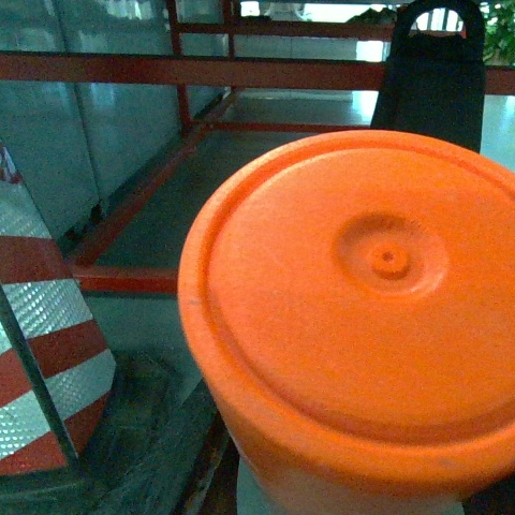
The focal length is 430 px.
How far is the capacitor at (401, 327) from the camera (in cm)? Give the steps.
Actual span ≈ 5.6 cm
Opposite edges: (307, 137), (481, 486)
Span in pixels = √((481 − 307)² + (486 − 137)²) = 390 px
Depth = focal length × actual span / span in pixels = 430 × 5.6 / 390 = 6.2 cm
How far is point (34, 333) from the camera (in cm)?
51.3
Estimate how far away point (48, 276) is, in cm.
55.0
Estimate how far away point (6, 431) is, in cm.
53.4
